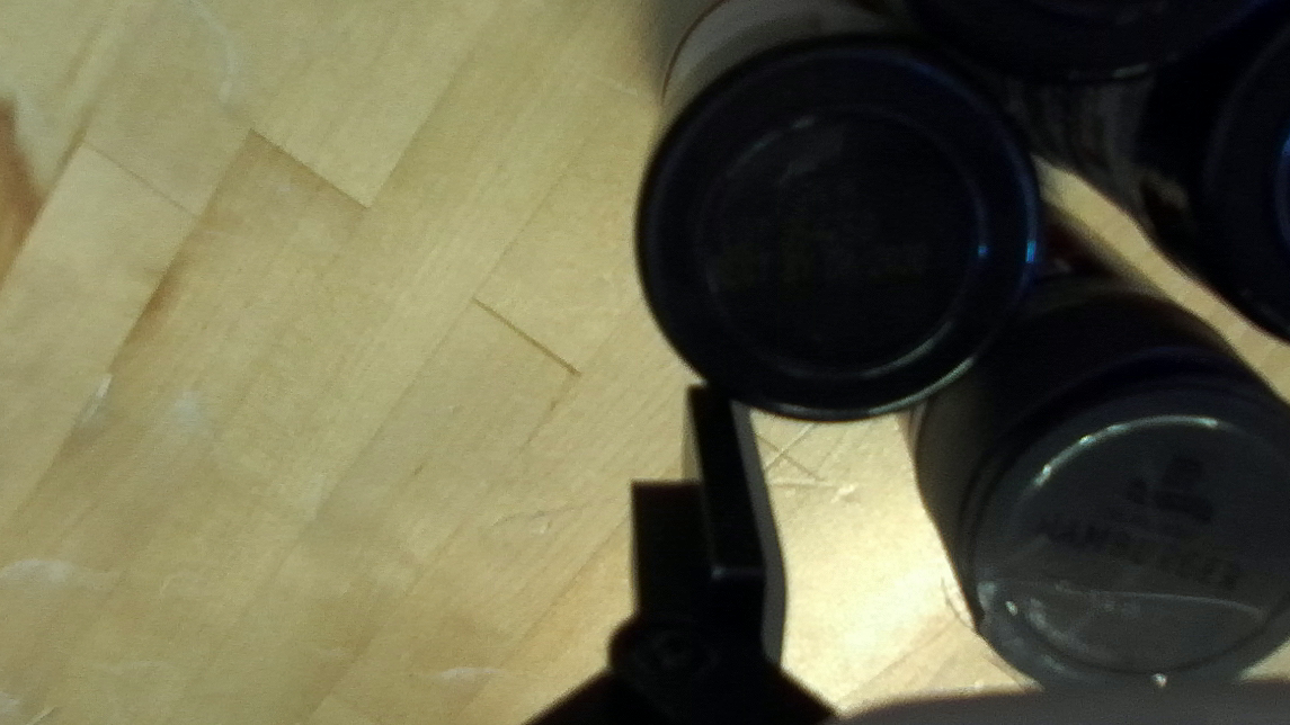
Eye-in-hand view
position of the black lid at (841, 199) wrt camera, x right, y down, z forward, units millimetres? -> [27, -15, 127]
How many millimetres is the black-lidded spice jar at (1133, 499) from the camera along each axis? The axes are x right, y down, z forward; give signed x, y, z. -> [61, 18, 133]
